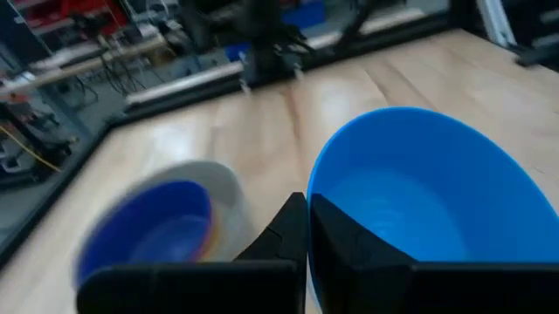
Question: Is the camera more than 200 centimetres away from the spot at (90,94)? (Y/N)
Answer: Y

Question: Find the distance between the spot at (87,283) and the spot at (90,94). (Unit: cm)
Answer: 441.7 centimetres or so.

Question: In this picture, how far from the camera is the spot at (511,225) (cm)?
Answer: The camera is 12.6 centimetres from the spot at (511,225).

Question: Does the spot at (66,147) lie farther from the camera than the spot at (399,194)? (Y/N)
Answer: Y

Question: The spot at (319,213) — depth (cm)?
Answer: 8.6 centimetres or so.

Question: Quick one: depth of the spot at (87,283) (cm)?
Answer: About 3.4 centimetres from the camera.

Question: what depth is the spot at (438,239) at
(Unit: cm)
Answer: It's roughly 14.1 centimetres from the lens.

